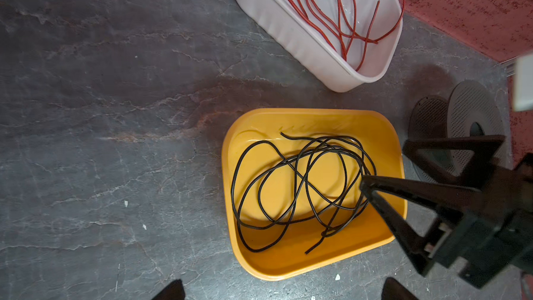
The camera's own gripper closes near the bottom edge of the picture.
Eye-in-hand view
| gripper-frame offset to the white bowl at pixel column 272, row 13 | left: 0.9 centimeters, then up: 14.4 centimeters, then forward: 23.9 centimeters |
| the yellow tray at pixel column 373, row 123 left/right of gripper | right |
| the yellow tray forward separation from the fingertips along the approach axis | 21.6 centimeters |
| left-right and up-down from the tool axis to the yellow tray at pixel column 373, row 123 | right: 12.9 centimeters, then up: 2.4 centimeters |
